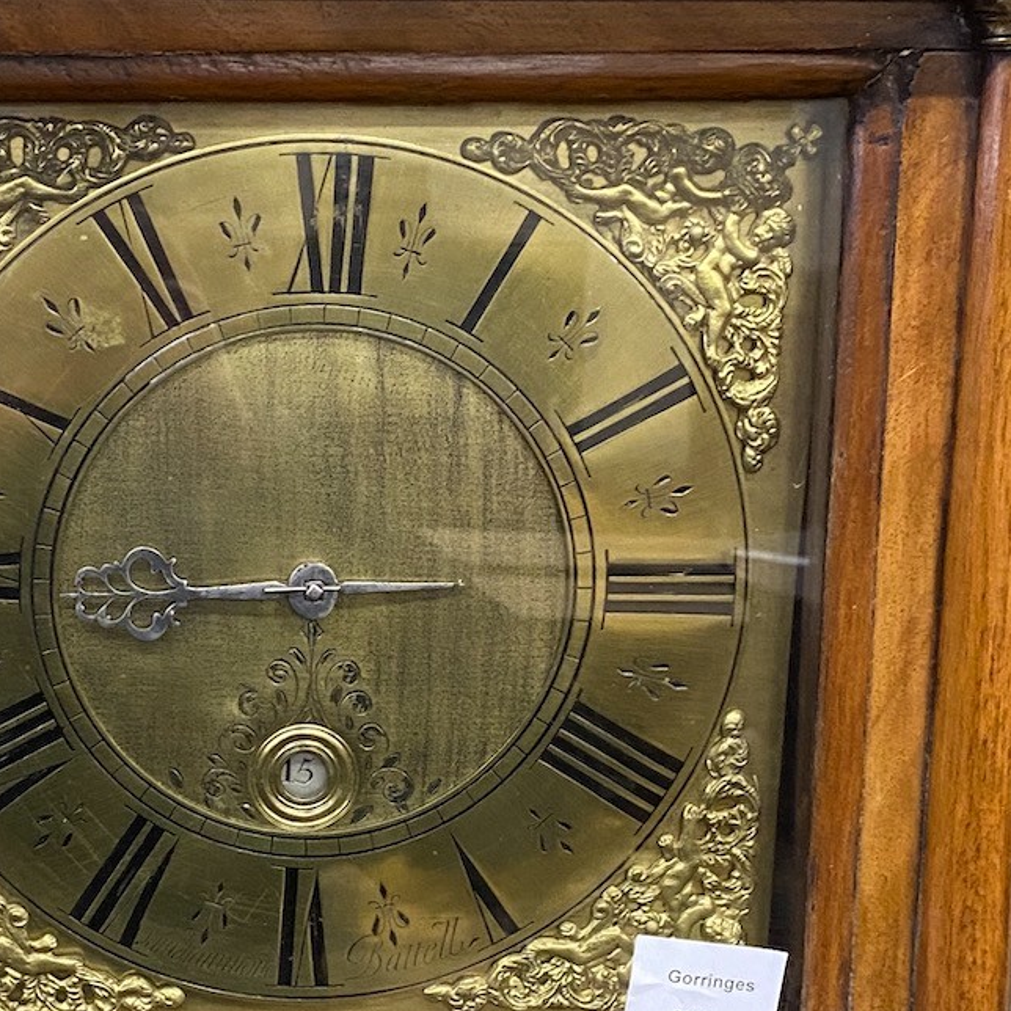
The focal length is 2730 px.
[request] distance camera the decorative pierced hand at 170,591
Answer in a sentence.
[reply] Its depth is about 75.0 centimetres.
[request] Length of the decorative pierced hand at 170,591? Answer in a sentence.
[reply] My estimate is 10.6 centimetres.
